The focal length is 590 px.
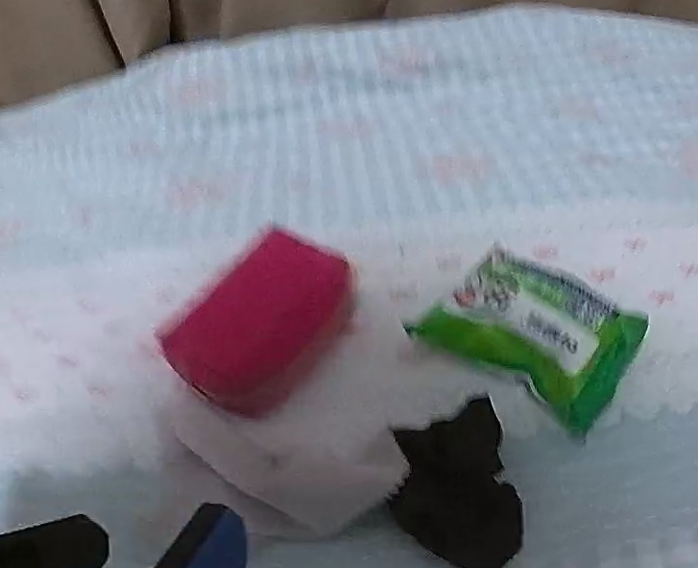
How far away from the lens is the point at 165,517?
24.4 cm

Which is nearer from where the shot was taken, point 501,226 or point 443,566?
point 443,566

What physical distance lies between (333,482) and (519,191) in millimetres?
249

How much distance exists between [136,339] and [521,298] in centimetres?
21.7

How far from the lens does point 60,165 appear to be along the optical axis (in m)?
0.503

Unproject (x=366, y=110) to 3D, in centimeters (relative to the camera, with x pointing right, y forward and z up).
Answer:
(1.1, 49.7, 15.0)

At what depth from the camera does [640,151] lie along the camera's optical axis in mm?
408

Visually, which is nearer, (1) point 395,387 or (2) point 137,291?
(1) point 395,387

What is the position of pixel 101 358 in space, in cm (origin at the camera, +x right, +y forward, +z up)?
(-14.7, 32.4, -4.0)

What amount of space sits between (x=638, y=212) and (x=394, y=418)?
0.221 meters

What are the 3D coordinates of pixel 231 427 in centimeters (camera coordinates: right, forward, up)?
(-5.8, 27.6, -6.7)

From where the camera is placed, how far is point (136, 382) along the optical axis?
1.007 ft

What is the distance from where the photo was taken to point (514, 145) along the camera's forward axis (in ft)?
1.400

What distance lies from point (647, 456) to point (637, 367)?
5.3 centimetres

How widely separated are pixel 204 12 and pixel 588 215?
0.597 metres

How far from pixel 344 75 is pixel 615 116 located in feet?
0.795

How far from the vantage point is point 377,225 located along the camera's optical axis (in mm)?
379

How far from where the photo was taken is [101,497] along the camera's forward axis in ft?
0.842

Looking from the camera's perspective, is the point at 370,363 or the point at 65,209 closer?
the point at 370,363

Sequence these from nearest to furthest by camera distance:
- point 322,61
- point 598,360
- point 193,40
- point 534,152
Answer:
point 598,360 < point 534,152 < point 322,61 < point 193,40

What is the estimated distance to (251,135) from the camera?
48.8 cm

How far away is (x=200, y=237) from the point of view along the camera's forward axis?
1.288 ft

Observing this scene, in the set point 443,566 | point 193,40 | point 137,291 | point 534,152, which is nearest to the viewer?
point 443,566
